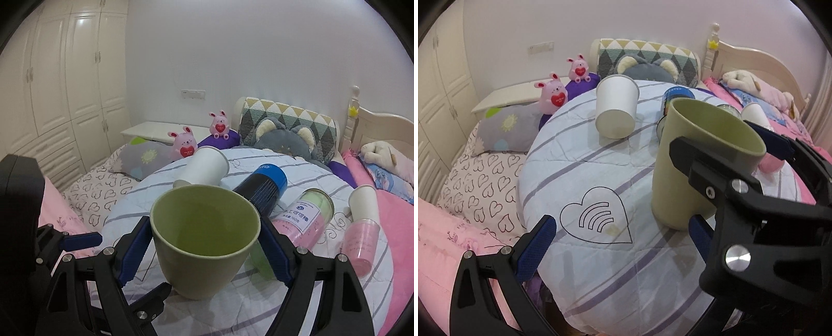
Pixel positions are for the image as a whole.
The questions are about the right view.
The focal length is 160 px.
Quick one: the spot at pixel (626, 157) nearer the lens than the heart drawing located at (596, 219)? no
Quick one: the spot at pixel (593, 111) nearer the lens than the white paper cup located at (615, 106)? no
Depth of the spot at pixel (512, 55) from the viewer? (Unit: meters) About 0.821 meters from the camera.
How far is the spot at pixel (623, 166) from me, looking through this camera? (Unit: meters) The camera is 0.188 meters from the spot at pixel (623, 166).
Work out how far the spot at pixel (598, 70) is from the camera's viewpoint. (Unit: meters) That's 0.844 meters.
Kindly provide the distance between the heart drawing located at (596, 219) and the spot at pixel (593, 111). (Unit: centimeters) I'd say 19.1 centimeters.
